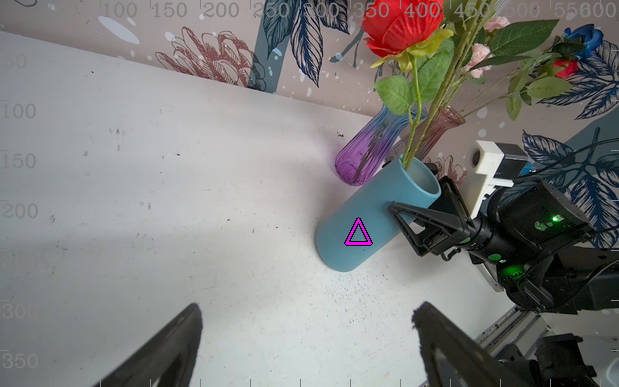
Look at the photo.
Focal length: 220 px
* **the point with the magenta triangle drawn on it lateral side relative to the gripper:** Right.
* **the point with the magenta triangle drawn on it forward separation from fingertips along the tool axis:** 208 millimeters.
